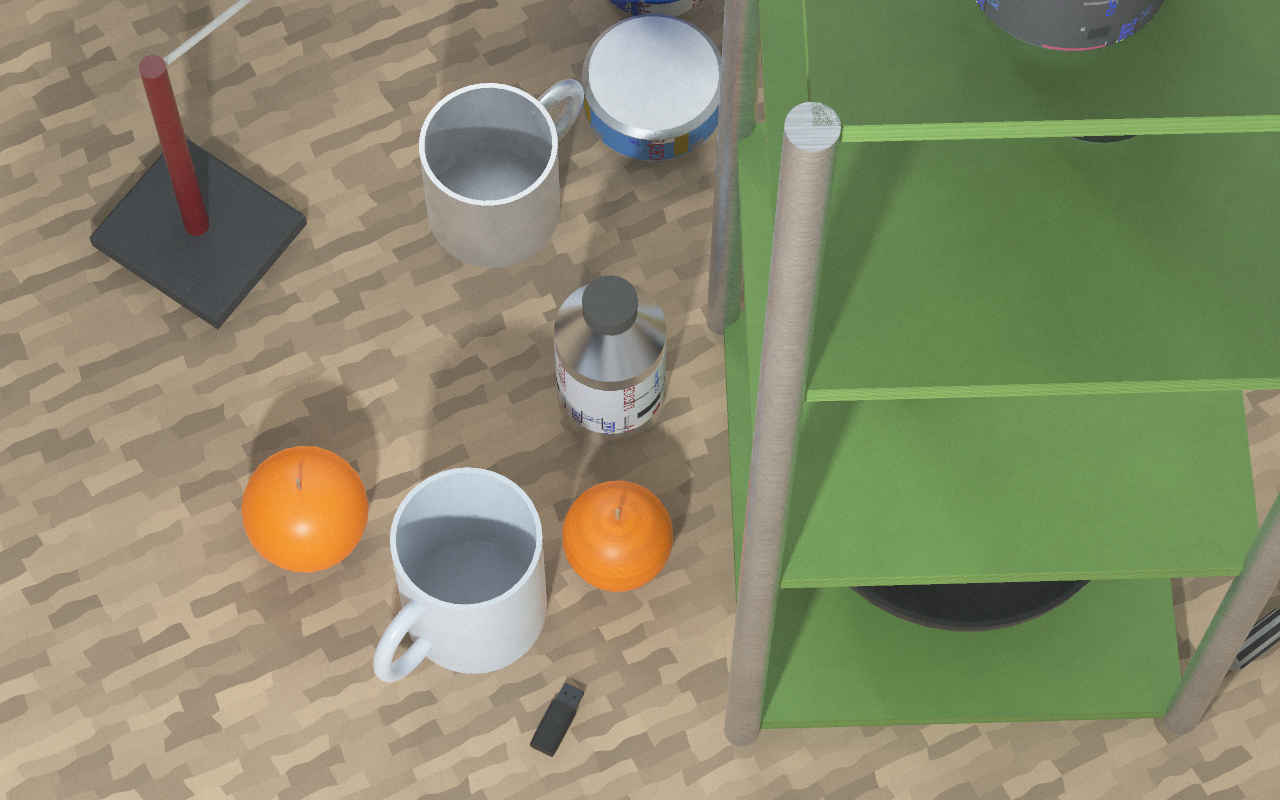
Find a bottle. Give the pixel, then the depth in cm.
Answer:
[610,360], 166.7 cm

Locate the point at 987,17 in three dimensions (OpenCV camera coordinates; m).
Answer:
(0.121, -0.134, 1.072)

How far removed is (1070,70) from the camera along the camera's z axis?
1064 mm

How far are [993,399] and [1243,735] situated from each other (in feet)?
0.992

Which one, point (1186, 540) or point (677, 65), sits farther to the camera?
point (677, 65)

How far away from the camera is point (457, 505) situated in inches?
65.93

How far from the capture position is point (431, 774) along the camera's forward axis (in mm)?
1676

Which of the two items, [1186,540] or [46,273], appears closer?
[1186,540]

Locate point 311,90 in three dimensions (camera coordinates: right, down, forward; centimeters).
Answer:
(-19.7, -18.6, 184.5)

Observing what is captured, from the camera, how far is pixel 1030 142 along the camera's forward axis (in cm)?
130.8

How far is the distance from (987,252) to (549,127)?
0.509 meters

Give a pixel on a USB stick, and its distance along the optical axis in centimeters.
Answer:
(557, 720), 168.0 centimeters

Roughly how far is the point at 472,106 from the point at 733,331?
199 mm

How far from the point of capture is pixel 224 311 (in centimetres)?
177.2

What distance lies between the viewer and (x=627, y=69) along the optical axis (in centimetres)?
181.2

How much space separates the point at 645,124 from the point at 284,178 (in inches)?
8.56

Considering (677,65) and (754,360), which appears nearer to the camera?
(754,360)

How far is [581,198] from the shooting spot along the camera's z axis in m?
1.817

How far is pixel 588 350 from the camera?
1.667 metres
